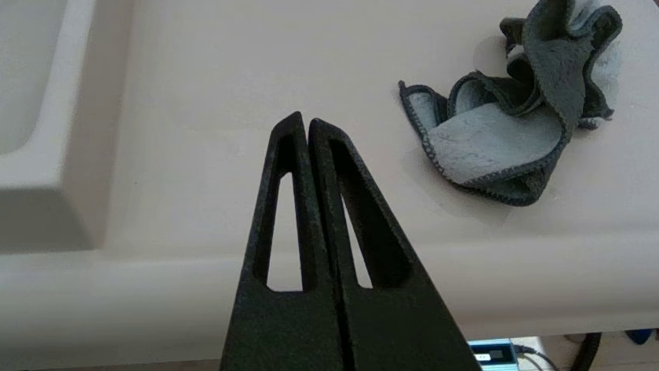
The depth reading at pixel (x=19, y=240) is 8 in.
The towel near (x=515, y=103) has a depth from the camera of 11 in.
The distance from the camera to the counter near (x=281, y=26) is 13 in.
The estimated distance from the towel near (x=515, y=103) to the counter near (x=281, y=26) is 6 in.
